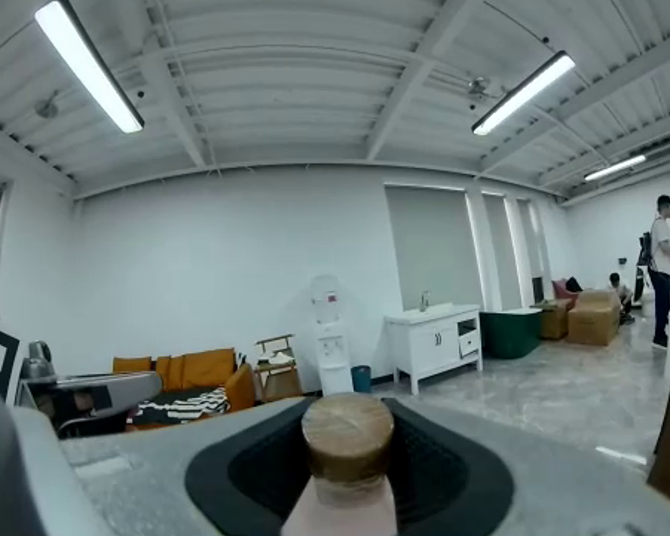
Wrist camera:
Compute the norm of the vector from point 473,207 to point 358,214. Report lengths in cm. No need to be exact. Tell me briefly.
In the real scene, point 473,207 and point 358,214 are separated by 192 centimeters, point to point.
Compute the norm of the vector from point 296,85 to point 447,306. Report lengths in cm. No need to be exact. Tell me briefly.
In the real scene, point 296,85 and point 447,306 are separated by 283 centimeters, point to point.
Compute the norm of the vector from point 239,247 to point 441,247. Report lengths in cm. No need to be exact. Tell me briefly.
In the real scene, point 239,247 and point 441,247 are separated by 254 centimeters, point to point.
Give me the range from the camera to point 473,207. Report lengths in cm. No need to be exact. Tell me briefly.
Along the camera's viewing axis, point 473,207 is 308 centimeters out.
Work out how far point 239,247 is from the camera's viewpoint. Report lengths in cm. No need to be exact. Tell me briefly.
The z-distance from the camera to point 239,247 is 232 centimeters.
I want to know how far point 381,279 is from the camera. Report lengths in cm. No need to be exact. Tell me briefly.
Point 381,279 lies at roughly 254 centimeters from the camera.
